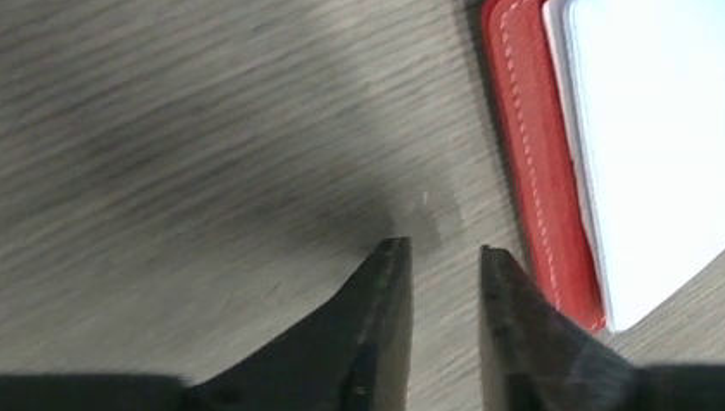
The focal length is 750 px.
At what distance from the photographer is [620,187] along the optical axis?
0.161 metres

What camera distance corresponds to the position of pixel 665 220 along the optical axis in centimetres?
17.5

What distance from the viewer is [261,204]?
0.136 metres

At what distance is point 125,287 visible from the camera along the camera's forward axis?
0.133 metres

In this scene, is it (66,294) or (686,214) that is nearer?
(66,294)

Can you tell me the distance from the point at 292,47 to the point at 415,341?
3.07 inches

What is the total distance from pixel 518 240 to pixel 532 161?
27 millimetres

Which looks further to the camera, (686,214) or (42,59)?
(686,214)

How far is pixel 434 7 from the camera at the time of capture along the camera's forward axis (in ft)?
0.430

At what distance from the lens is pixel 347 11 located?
0.408ft

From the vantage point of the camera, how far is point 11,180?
11.6 centimetres

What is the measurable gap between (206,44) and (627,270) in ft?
0.375

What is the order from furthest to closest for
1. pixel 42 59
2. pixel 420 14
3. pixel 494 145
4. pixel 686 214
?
1. pixel 686 214
2. pixel 494 145
3. pixel 420 14
4. pixel 42 59

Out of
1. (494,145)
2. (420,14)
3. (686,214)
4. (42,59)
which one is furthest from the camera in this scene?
(686,214)

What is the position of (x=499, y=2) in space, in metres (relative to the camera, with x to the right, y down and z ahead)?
(0.024, -0.036, 0.129)

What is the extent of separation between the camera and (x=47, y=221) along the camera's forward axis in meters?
0.121

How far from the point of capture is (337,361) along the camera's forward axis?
0.304 ft

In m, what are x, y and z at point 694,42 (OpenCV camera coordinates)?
(0.070, -0.034, 0.149)

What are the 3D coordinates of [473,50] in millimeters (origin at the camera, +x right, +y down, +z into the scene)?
(21, -29, 139)

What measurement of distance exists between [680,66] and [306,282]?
0.090 metres

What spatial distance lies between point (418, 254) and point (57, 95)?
0.253 ft

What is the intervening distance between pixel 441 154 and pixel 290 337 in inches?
2.48

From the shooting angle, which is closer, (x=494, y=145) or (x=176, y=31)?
(x=176, y=31)
